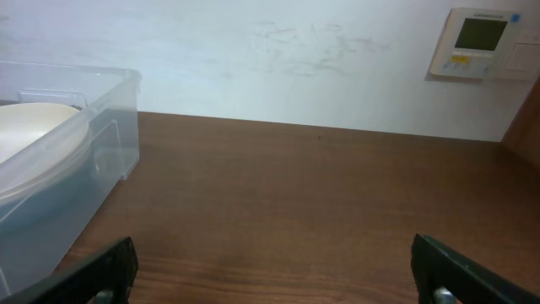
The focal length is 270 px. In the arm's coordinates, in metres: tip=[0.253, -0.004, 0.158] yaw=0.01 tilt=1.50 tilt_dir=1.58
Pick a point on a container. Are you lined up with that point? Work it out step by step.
Container: pixel (55, 189)
Going straight down, the gripper lands: below the image
Error right in the image ≈ -0.192 m
Error up in the image ≈ 0.135 m
Image right, in the arm's axes = (cos(yaw), sin(yaw)) = (cos(0.01), sin(0.01)) = (1.000, 0.010)
Image up, in the arm's axes = (-sin(yaw), cos(yaw)) = (-0.010, 1.000)
Move = error right × image right + error up × image up = -0.192 × (1.000, 0.010) + 0.135 × (-0.010, 1.000) = (-0.193, 0.133) m
New position = tip + move = (0.253, -0.004) + (-0.193, 0.133) = (0.060, 0.129) m
Distance to move = √((-0.193)² + 0.133²) = 0.234 m
Lined up (within 0.02 m)? 0.234 ≥ 0.02, so no
